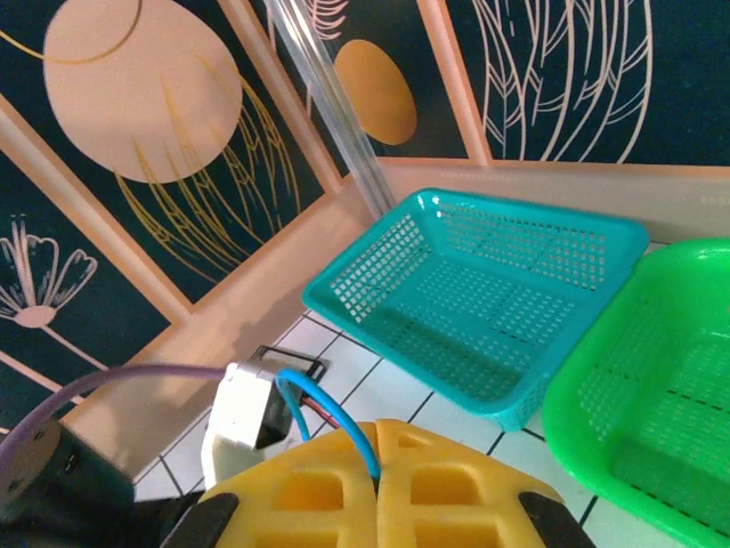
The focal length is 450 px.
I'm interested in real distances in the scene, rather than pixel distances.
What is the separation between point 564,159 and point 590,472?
39.5 centimetres

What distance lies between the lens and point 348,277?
25.51 inches

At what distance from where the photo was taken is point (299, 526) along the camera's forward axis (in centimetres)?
5.9

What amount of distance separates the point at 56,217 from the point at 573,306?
2.179 ft

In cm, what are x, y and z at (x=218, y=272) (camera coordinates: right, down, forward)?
(-24.0, -1.1, 74.0)

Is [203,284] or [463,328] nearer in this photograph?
[463,328]

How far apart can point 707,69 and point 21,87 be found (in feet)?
2.401

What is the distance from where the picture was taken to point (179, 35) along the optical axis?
2.062ft

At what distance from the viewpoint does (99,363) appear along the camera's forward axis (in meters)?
0.654

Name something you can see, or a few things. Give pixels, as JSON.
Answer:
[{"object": "blue cable", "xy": [342, 424]}]

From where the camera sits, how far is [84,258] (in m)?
0.614

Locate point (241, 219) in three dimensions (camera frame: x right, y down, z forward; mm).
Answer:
(-205, -98, 746)

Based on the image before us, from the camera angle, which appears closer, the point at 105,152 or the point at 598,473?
the point at 598,473

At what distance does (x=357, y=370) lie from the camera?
615 millimetres

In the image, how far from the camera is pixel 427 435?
82 millimetres

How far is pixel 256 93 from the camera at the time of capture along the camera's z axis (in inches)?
28.13

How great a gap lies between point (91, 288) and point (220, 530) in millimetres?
679

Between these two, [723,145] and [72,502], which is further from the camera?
[723,145]
